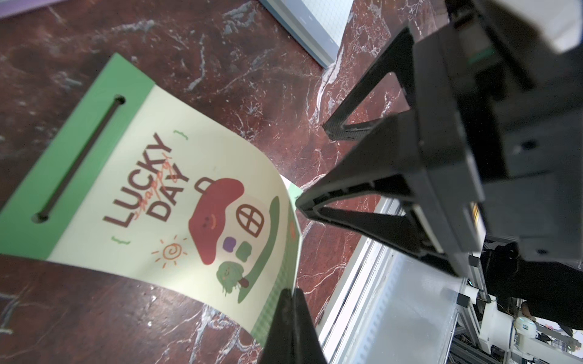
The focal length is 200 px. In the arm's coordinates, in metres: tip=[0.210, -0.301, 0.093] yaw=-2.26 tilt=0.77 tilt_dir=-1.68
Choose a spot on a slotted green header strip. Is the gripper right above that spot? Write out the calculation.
Slotted green header strip: pixel (79, 151)
Where the gripper would land: (226, 245)
Error right in the image ≈ -0.073 m
Error up in the image ≈ 0.064 m
Image right, in the arm's axes = (cos(yaw), sin(yaw)) = (cos(-2.26), sin(-2.26)) = (-0.636, -0.772)
Image up, in the arm's axes = (-sin(yaw), cos(yaw)) = (0.772, -0.636)
Move = error right · image right + error up · image up = -0.073 · (-0.636, -0.772) + 0.064 · (0.772, -0.636) = (0.096, 0.016) m
Goal = tip + move = (0.210, -0.301) + (0.096, 0.016) = (0.306, -0.285) m
Length of the move = √(0.096² + 0.016²) = 0.097 m
Lined up (within 0.02 m)? 0.097 ≥ 0.02, so no
